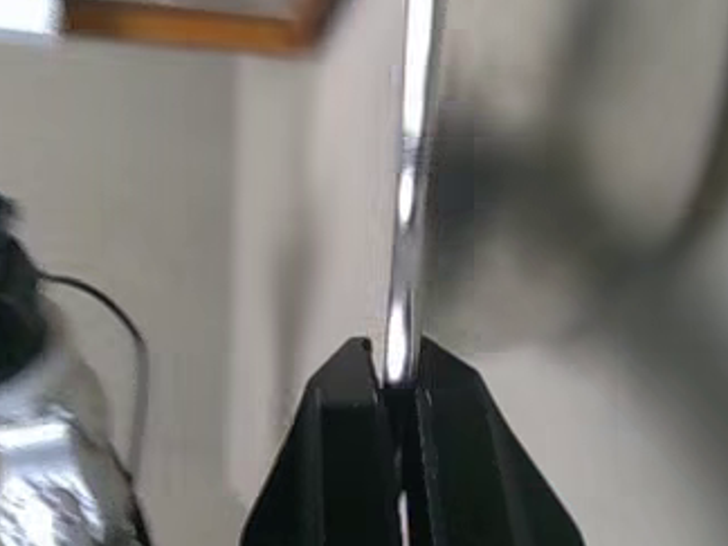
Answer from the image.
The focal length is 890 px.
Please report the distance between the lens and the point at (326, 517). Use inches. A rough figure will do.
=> 3 inches.
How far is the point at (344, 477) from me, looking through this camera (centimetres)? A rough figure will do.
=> 8 centimetres.
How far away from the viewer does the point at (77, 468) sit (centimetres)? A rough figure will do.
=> 40 centimetres.
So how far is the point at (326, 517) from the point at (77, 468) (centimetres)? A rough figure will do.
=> 36 centimetres.
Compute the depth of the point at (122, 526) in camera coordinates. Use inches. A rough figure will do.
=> 17 inches.
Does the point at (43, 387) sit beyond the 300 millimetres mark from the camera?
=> Yes.
